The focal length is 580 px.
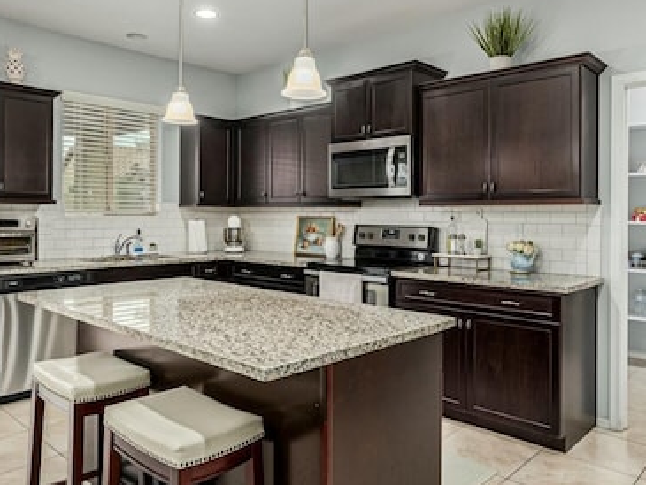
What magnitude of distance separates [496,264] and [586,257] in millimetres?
625

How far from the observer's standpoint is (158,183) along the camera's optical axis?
5.54 meters

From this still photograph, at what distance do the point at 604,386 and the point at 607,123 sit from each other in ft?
5.42

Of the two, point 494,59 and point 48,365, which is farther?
point 494,59

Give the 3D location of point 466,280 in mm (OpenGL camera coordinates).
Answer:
(889, -231, -3591)

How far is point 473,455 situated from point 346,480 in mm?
1719

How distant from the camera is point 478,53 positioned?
417cm

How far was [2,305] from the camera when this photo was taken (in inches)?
155

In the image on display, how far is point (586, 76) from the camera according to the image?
11.3ft

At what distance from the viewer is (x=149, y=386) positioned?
2.36 meters

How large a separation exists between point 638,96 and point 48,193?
5.03 m

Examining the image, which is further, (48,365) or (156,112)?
(156,112)

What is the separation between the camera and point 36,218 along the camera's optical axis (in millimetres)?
4322

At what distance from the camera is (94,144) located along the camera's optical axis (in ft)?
16.6

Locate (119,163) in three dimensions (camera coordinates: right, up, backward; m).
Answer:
(-1.87, 0.73, -5.25)

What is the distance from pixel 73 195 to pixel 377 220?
8.61ft

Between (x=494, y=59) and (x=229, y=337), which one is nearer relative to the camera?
(x=229, y=337)

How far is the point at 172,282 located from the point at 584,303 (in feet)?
8.04

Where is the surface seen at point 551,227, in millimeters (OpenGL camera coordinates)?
(1536, 106, -3880)

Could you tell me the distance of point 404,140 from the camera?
13.8 feet

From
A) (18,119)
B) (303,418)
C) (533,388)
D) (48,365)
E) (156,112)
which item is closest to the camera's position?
(303,418)

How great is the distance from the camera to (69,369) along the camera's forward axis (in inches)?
91.5

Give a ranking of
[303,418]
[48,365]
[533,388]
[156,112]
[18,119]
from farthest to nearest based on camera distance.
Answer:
1. [156,112]
2. [18,119]
3. [533,388]
4. [48,365]
5. [303,418]
